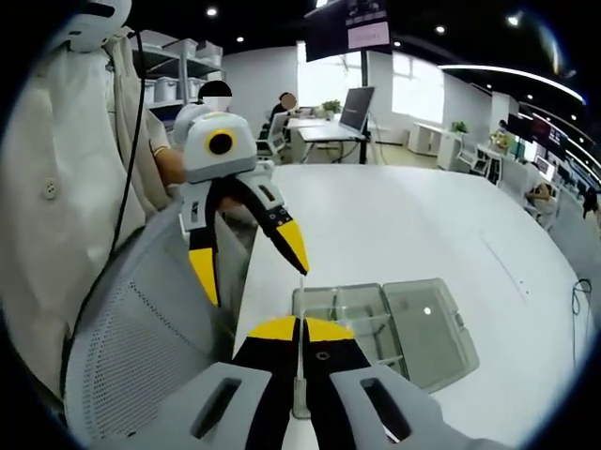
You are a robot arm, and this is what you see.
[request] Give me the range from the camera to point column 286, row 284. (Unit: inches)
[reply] Approximately 12.1 inches.
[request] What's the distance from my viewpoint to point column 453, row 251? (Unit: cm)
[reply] Approximately 33.9 centimeters.
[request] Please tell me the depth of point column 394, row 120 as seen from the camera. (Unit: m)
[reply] Approximately 3.869 meters.
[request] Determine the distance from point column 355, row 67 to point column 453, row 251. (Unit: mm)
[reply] Approximately 4839 millimeters.
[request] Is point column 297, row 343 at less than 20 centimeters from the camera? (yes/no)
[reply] Yes.
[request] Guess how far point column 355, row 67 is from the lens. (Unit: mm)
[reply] Approximately 3283 millimeters.
